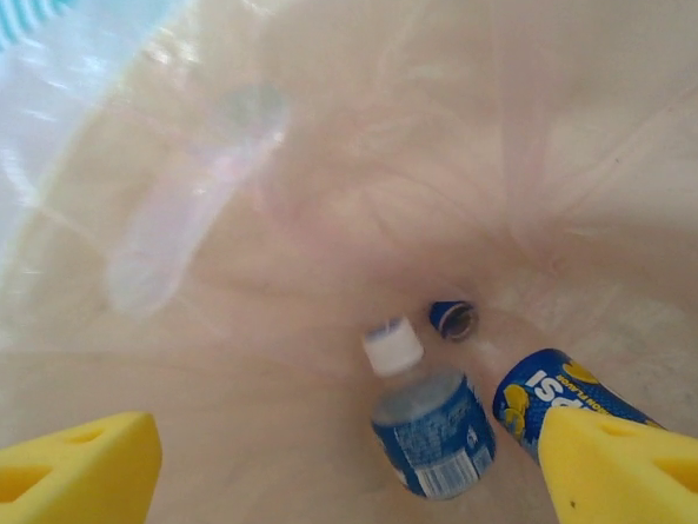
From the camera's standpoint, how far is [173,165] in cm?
14.1

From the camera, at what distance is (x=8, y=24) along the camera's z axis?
24.1 centimetres

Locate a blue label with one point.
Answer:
(431, 422)

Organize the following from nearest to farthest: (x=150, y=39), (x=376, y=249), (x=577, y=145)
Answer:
1. (x=150, y=39)
2. (x=577, y=145)
3. (x=376, y=249)

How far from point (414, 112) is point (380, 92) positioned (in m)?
0.018

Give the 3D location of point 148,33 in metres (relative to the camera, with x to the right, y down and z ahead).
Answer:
(-0.051, -0.059, 0.116)

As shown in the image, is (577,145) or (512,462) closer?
(577,145)

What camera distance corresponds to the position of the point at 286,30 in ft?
0.420

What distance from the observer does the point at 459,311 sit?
0.343 m

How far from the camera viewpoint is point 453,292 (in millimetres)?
337

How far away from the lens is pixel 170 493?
0.521 feet

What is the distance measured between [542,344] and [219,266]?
25.6 cm

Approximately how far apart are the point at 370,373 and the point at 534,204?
138 mm

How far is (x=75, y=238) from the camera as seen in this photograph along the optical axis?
128 millimetres

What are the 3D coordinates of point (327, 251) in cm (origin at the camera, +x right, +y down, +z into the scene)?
(-1.0, -0.5, 21.7)

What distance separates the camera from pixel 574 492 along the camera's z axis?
0.268 feet

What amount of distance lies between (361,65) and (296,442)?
17.6cm

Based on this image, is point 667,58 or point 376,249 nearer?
point 667,58

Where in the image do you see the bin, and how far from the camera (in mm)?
[323, 152], 172 mm
